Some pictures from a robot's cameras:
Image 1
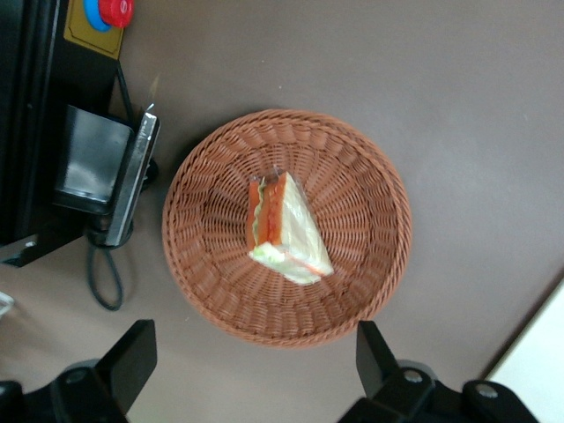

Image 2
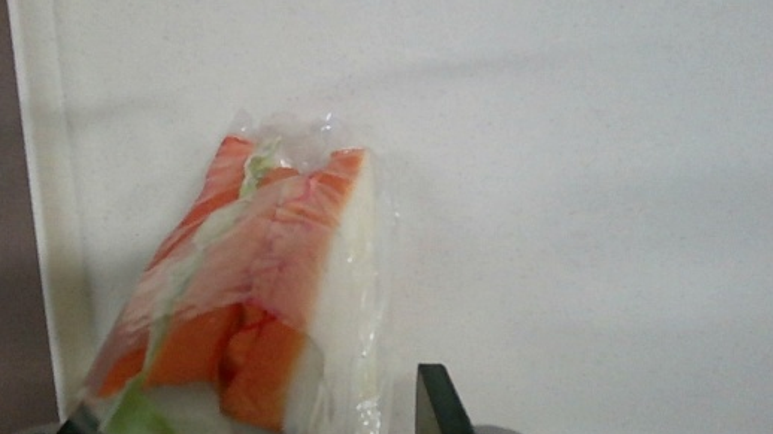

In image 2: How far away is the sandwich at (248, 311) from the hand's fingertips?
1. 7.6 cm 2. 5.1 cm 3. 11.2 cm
2
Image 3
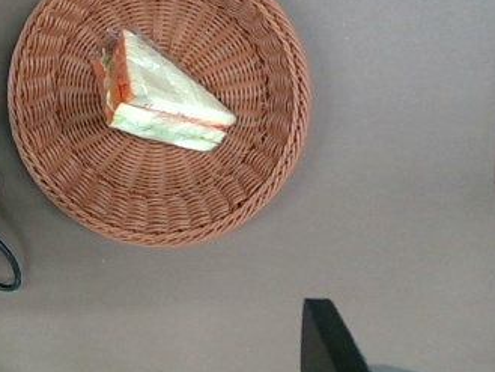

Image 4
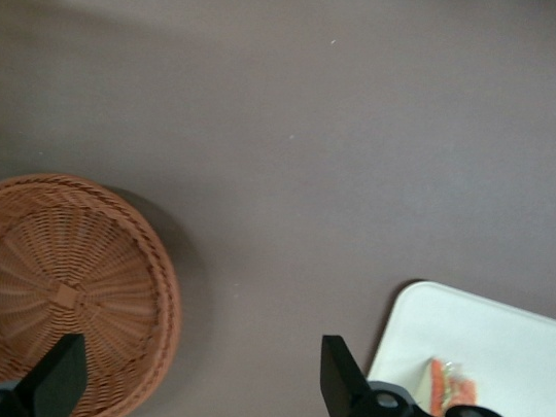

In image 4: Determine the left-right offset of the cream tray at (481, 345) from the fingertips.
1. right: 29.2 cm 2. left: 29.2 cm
1
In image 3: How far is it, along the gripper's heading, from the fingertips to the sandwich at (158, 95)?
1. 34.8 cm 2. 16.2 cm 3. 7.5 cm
1
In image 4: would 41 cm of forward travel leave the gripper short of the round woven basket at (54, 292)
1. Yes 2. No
2
